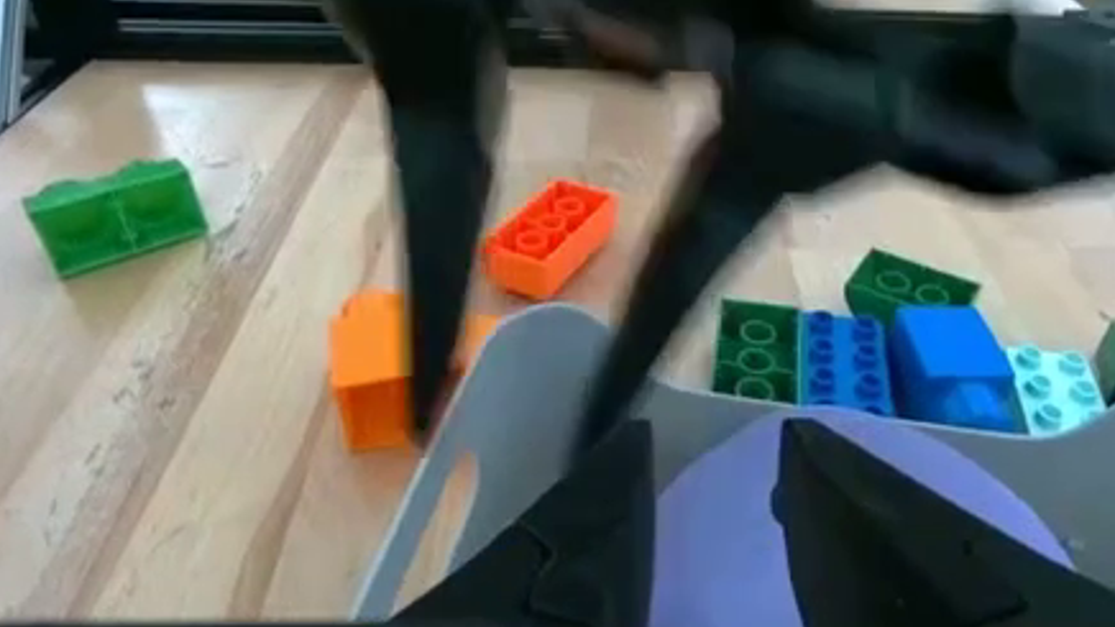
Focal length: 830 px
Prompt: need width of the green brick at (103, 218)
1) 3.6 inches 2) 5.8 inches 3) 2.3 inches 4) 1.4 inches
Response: 4

